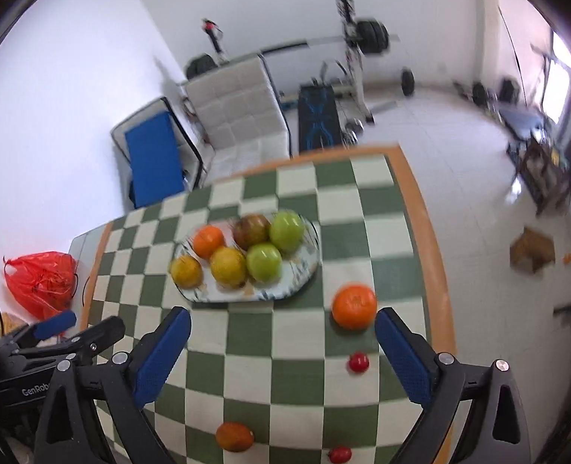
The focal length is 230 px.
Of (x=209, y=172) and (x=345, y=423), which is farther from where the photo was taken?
(x=209, y=172)

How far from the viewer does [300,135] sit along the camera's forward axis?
4.689ft

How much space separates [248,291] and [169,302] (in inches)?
7.21

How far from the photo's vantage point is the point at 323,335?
307mm

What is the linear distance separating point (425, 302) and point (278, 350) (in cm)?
23.3

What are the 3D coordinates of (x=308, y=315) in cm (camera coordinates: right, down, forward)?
(3.5, 12.4, 32.8)

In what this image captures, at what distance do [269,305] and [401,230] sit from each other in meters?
0.252

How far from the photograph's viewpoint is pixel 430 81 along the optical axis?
63.44 inches

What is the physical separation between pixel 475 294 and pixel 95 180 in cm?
194.7

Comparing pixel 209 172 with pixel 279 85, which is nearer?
pixel 209 172

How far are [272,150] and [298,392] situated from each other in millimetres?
945

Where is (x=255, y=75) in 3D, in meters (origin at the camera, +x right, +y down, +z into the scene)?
(-0.122, -0.668, 0.814)

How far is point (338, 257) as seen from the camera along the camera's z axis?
0.362 m

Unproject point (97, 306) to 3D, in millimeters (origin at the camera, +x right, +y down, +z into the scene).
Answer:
(-516, 196, 449)

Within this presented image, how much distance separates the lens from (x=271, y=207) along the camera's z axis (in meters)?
0.446

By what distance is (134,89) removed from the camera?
41.68 inches

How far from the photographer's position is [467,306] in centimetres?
80.4

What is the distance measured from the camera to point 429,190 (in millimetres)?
1164

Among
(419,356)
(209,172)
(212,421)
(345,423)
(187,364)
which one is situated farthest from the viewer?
(209,172)

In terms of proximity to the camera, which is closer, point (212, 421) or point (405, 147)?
point (212, 421)

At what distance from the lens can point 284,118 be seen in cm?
99.8

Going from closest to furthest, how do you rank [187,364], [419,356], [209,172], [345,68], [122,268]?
[419,356] → [187,364] → [122,268] → [209,172] → [345,68]

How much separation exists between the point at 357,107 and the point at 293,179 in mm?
1713
